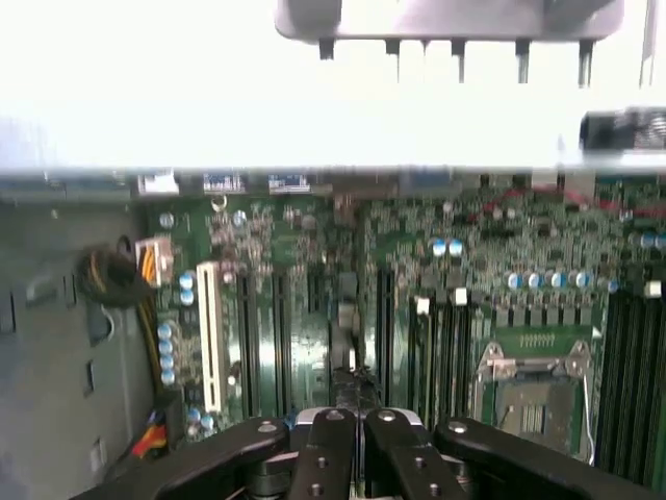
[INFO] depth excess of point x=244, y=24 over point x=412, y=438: 143 mm
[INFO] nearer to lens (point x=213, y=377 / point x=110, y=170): Point x=110, y=170
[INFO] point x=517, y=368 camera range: 251 mm
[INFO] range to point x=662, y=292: 242 mm
